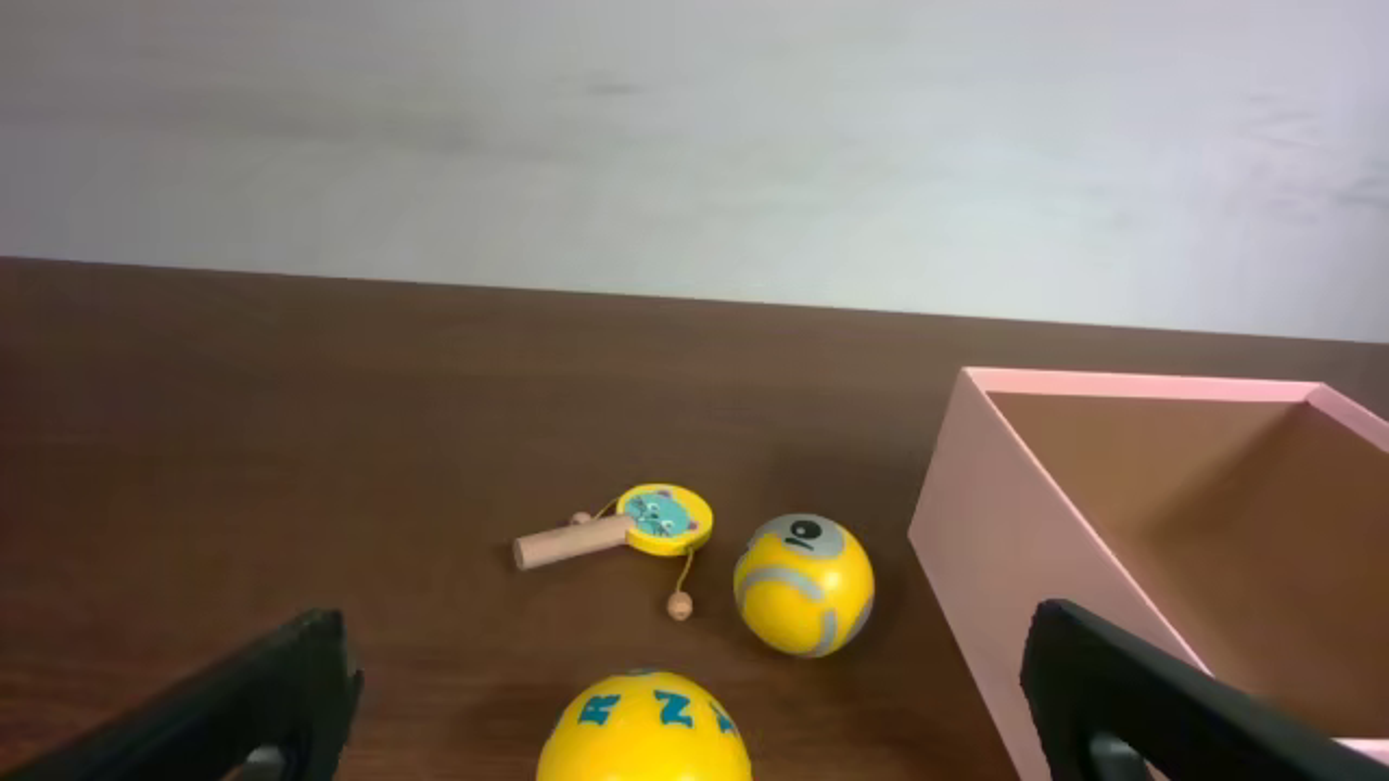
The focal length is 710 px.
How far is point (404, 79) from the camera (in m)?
0.52
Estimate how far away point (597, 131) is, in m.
0.55
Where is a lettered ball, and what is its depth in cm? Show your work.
Pixel: (804, 575)
Edge pixels: (774, 647), (836, 523)
Size in pixels = √((836 - 774)² + (647 - 523)²) = 139 px
Actual size ≈ 5.5 cm
Distance = focal length × actual size / size in pixels = 710 × 5.5 / 139 = 28.1 cm
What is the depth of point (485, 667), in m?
0.28
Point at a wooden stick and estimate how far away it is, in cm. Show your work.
Pixel: (552, 545)
Edge pixels: (514, 556), (630, 525)
Size in pixels = √((630 - 514)² + (556 - 525)²) = 120 px
Actual size ≈ 5.7 cm
Distance = focal length × actual size / size in pixels = 710 × 5.7 / 120 = 33.7 cm
